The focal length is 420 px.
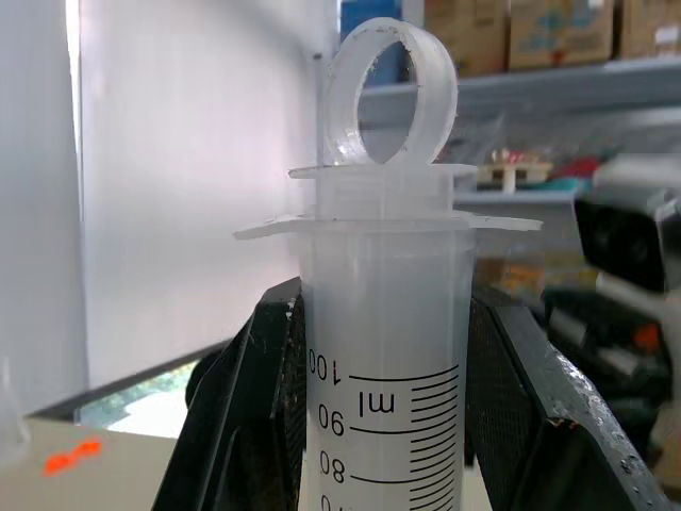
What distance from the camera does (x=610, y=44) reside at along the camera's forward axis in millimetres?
1144

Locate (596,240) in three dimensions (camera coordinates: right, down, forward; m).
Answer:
(0.111, -0.008, 0.181)

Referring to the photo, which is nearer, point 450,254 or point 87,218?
point 450,254

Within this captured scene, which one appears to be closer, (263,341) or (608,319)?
(263,341)

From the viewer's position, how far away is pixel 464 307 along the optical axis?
3.36 inches

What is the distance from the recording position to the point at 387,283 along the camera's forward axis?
0.260ft

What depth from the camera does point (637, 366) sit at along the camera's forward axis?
16.1 cm

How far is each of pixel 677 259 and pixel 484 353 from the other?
0.405ft

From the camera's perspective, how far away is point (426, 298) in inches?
3.15

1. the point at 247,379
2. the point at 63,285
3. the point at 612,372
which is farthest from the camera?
the point at 63,285

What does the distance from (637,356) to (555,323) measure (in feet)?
0.105

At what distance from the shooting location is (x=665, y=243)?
15.1 cm

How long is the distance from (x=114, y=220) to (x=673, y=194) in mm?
946

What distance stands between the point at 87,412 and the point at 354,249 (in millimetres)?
946

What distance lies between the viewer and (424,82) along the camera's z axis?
0.250 feet

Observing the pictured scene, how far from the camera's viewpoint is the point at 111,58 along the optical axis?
86.1cm

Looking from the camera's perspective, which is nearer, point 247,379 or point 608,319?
point 247,379

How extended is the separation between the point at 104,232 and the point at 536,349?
948mm

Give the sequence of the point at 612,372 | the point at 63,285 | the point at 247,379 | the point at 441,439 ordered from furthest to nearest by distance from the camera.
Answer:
the point at 63,285 → the point at 612,372 → the point at 441,439 → the point at 247,379

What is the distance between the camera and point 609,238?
6.81 inches

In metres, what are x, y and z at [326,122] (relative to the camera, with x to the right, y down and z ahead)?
(-0.003, -0.028, 0.085)

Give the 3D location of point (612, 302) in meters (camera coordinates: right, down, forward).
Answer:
(0.114, 0.018, 0.174)
